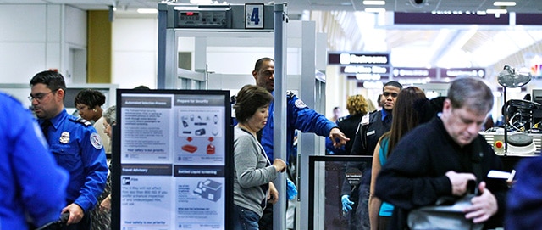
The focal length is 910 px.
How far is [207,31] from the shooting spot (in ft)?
17.4

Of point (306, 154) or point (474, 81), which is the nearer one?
point (474, 81)

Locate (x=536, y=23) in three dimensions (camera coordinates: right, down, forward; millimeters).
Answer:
(5376, -1852, 18516)

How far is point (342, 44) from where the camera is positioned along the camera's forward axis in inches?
1464

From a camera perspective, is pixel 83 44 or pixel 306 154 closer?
pixel 306 154

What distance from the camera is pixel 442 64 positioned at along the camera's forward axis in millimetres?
60375

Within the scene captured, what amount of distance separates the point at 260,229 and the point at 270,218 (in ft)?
0.29

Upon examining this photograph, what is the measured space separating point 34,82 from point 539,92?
205 inches

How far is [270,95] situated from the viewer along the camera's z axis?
487 cm

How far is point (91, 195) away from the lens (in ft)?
15.7

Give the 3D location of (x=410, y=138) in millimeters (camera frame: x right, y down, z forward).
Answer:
(522, 89, 3424)

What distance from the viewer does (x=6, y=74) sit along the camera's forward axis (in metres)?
16.3

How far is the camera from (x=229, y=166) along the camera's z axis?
14.3ft

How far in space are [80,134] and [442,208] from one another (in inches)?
90.1

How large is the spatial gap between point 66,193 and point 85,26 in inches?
517

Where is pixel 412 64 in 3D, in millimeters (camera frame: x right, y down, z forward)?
(5933, -2102, 38469)

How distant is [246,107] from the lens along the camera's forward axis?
483 cm

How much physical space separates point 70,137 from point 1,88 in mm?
8585

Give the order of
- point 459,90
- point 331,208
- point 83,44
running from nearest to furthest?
1. point 459,90
2. point 331,208
3. point 83,44

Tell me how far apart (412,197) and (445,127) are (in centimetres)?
30

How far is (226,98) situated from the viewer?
4316 mm

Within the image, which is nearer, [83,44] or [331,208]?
[331,208]

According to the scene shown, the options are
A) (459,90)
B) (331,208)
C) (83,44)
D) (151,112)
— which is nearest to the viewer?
(459,90)
